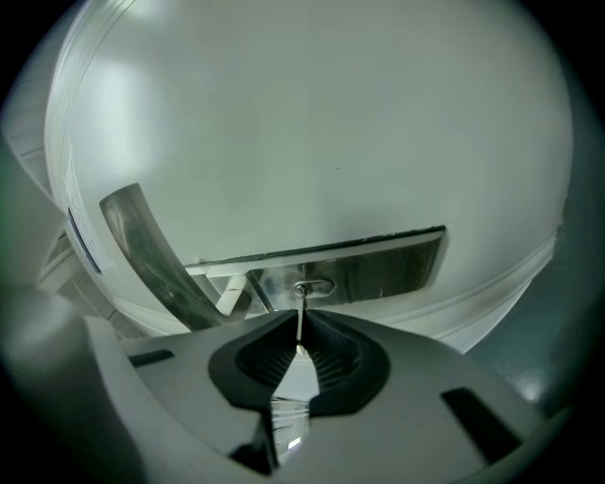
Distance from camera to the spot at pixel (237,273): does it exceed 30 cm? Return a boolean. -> False
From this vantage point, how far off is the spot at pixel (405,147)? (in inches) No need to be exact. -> Looks like 3 in.
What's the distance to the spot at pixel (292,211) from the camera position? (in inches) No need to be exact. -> 4 in from the camera.
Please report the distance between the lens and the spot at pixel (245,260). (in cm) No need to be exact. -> 13 cm or so.
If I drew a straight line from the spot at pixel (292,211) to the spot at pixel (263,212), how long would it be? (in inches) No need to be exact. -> Around 1 in.
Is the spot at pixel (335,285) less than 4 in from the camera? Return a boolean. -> False
